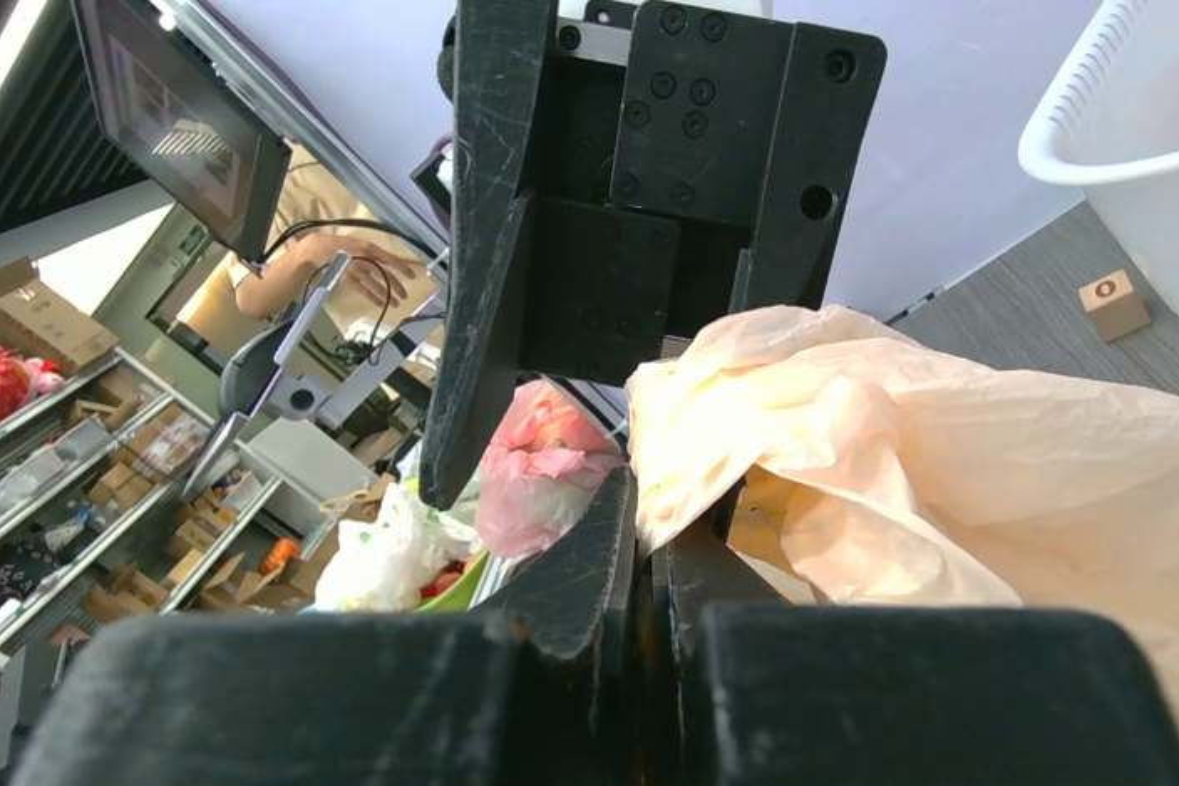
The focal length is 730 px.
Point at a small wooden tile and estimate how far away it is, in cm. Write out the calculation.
Location: (1111, 300)
Opposite edges: (1100, 278), (1127, 332)
Apparent size = √((1127 − 1100)² + (332 − 278)²) = 60 px
Actual size ≈ 4.0 cm
Depth = focal length × actual size ÷ apparent size = 730 × 4.0 ÷ 60 = 48.7 cm
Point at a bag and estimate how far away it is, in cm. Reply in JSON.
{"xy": [963, 485], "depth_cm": 12.7}
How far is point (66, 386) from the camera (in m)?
3.70
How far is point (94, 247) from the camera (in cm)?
391.1
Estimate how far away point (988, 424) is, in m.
0.12
